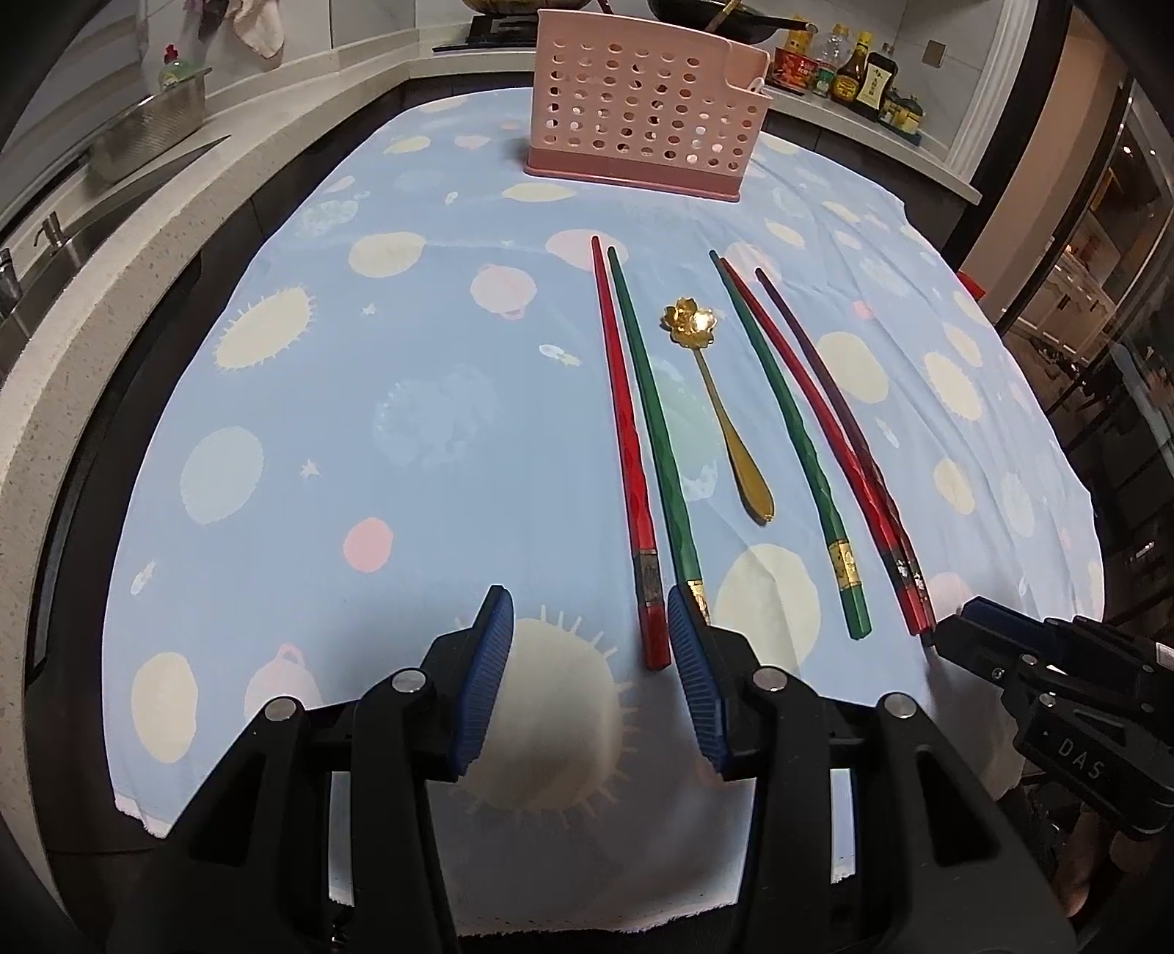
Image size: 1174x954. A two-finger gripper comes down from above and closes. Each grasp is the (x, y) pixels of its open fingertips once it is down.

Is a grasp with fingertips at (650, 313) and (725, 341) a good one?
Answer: Yes

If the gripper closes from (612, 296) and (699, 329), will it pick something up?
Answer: No

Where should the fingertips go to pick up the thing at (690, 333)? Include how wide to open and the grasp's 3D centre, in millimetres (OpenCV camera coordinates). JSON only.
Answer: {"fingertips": [[643, 310], [732, 344]], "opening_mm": 47, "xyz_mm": [50, -74, 212]}

